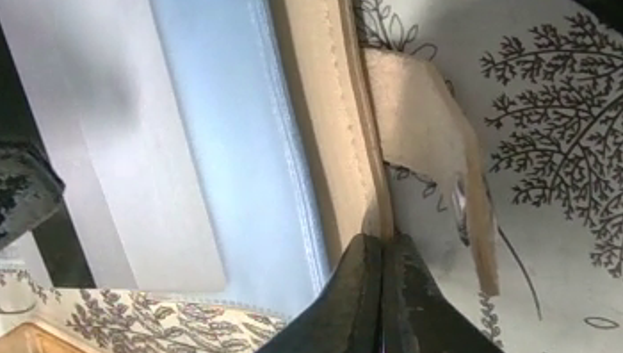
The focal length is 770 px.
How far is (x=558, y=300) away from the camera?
13.6 cm

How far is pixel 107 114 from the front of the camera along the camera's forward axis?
0.167m

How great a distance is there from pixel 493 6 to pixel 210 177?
7.0cm

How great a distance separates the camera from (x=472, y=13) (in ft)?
0.396

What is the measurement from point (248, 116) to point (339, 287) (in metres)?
0.047

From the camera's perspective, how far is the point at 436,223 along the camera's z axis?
14.3 centimetres

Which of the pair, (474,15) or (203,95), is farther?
(203,95)

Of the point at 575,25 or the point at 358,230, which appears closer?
the point at 575,25

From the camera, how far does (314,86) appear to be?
5.51 inches

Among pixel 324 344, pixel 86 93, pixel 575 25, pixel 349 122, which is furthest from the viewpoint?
pixel 86 93

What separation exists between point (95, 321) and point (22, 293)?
0.104 feet

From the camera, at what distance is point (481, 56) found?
123 mm

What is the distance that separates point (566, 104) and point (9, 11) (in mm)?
117

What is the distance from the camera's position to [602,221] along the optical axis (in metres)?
0.124

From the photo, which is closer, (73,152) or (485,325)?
(485,325)

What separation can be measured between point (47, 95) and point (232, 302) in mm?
61

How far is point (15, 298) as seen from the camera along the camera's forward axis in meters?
0.254

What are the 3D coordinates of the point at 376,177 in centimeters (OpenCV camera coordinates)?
(1.2, 0.0, 14.2)

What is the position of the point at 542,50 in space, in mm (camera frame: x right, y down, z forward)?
(36, -20, 117)

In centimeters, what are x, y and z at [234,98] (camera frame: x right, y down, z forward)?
(-1.4, -1.5, 14.8)

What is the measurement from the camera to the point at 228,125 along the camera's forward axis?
0.496 ft

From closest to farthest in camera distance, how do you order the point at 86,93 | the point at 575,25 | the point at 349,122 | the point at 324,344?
1. the point at 324,344
2. the point at 575,25
3. the point at 349,122
4. the point at 86,93

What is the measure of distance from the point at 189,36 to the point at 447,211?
0.058 meters
